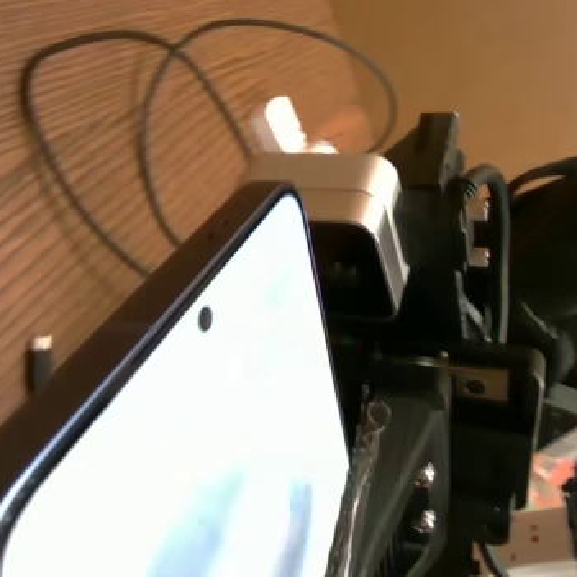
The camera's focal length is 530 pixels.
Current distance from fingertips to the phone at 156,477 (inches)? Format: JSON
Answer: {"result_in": 1.7}
